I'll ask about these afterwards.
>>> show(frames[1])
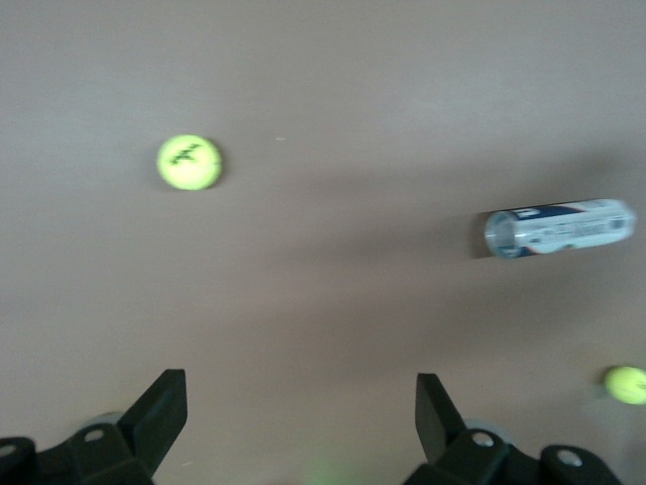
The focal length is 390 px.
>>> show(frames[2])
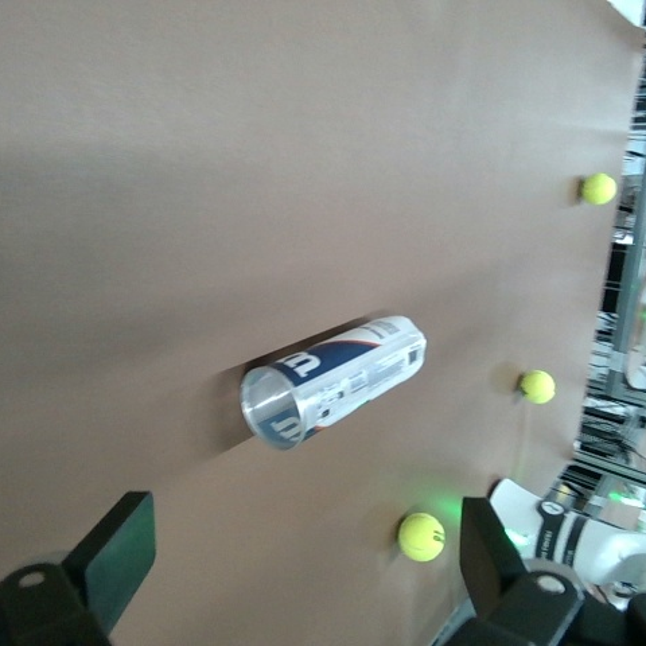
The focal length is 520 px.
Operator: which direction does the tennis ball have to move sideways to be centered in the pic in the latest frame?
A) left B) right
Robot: A
